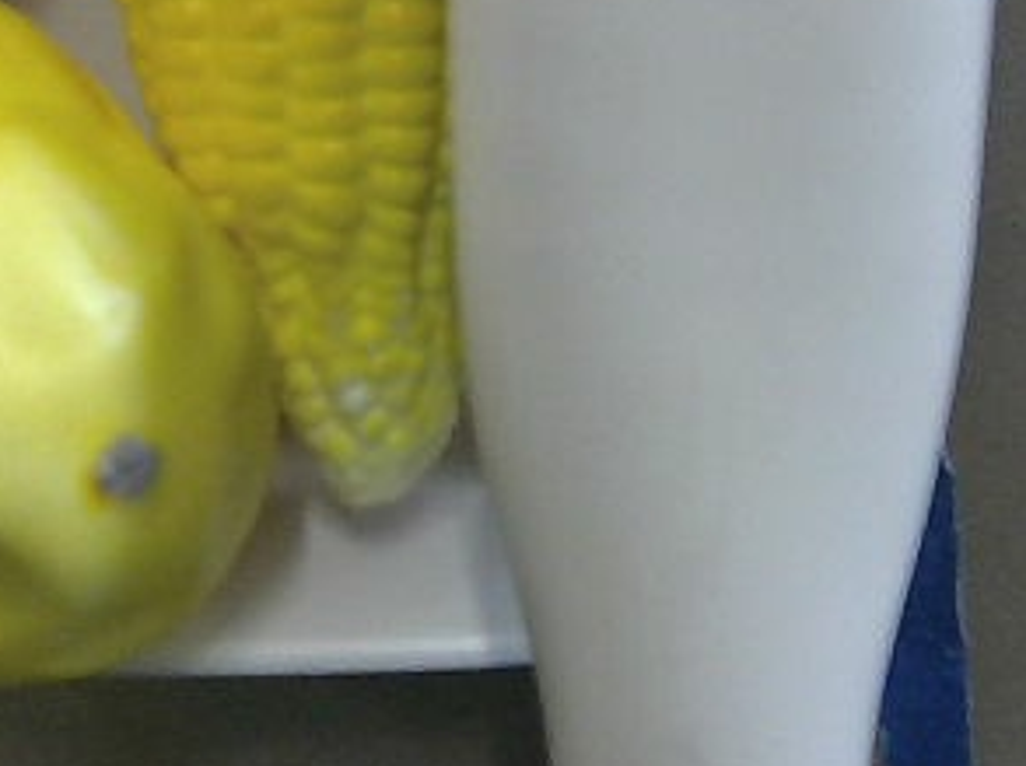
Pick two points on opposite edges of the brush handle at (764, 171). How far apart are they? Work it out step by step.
Actual size ~ 3.3 cm
Endpoints: (460, 171), (975, 171)
Size in the image = 975 - 460 = 515 px
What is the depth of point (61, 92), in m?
0.138
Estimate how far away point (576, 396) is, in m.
0.105
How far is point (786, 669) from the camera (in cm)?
10.5
